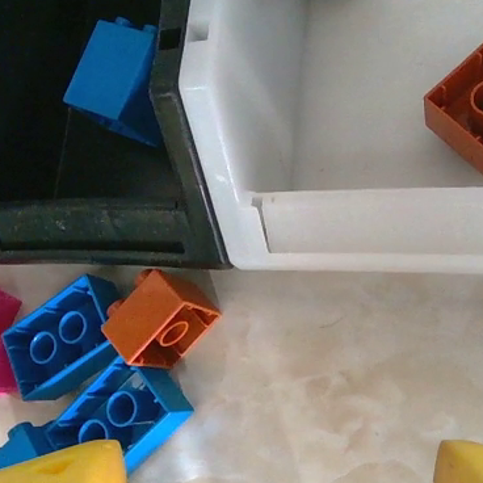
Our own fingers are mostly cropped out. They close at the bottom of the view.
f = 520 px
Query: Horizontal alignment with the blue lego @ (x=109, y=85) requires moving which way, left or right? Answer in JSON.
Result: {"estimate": "left"}
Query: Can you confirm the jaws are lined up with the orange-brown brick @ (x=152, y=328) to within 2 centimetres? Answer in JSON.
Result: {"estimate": false}
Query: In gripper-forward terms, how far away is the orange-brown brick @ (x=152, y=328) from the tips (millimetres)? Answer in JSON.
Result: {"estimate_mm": 89}
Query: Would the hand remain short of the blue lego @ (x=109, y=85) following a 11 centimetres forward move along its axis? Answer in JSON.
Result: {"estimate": true}
